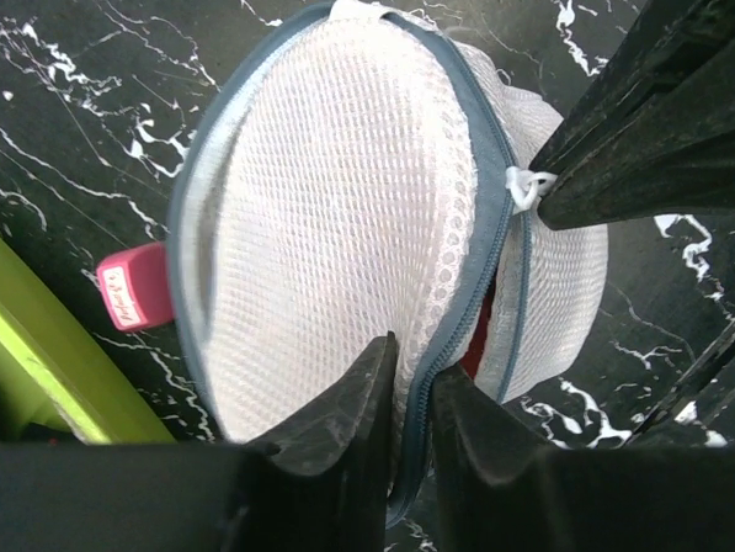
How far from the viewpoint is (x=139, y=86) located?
0.31m

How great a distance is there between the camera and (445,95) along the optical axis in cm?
12.8

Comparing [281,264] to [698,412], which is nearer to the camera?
[281,264]

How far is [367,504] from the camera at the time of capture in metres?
0.08

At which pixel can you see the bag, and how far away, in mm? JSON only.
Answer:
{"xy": [336, 202], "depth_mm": 164}

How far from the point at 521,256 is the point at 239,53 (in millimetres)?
229

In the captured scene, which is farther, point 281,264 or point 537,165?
point 281,264

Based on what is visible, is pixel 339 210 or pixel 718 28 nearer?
pixel 718 28

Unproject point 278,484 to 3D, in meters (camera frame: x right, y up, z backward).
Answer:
(-0.007, -0.016, -0.042)

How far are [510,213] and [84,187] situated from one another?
0.915 ft

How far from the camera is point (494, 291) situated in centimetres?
13.1

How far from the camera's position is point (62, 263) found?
0.33 metres

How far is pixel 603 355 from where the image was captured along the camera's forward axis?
1.034 ft

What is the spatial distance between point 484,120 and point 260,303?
0.11 meters

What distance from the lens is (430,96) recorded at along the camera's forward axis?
130mm

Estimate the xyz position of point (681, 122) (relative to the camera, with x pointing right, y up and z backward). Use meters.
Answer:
(0.051, 0.025, -0.082)

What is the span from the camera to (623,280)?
1.006 ft

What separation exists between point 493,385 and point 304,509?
4.13 inches
